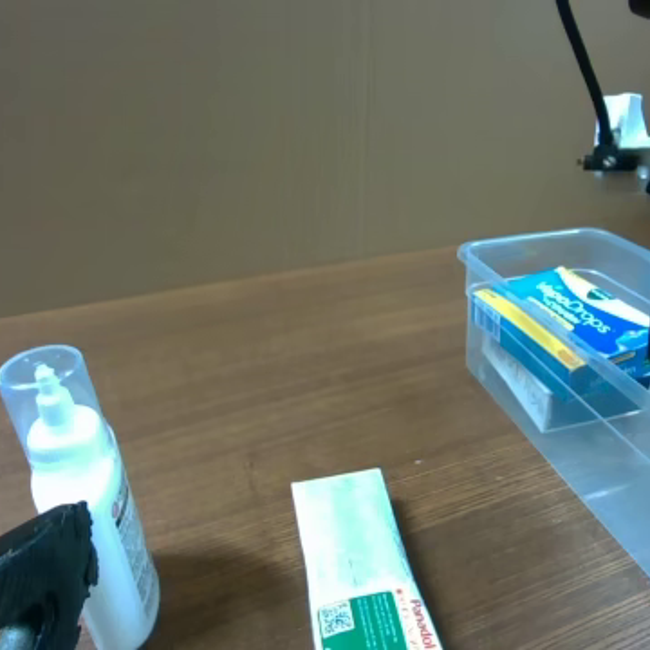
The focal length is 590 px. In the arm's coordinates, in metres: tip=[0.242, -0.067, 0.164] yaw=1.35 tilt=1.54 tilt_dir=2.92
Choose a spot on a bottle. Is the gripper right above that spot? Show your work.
Bottle: at (42, 378)
Going straight down, the gripper lands: below the image
Error right in the image: about -0.119 m
Error up in the image: about 0.106 m
Image right, in the arm's axes = (cos(yaw), sin(yaw)) = (cos(1.35), sin(1.35)) = (0.219, 0.976)
Image up, in the arm's axes = (-sin(yaw), cos(yaw)) = (-0.976, 0.219)
Move = error right * image right + error up * image up = -0.119 * (0.219, 0.976) + 0.106 * (-0.976, 0.219) = (-0.130, -0.093) m
Target = tip + move = (0.242, -0.067) + (-0.130, -0.093) = (0.112, -0.160) m
Length of the move = sqrt((-0.130)^2 + (-0.093)^2) = 0.160 m
Lined up (within 0.02 m)? 0.160 >= 0.02, so no
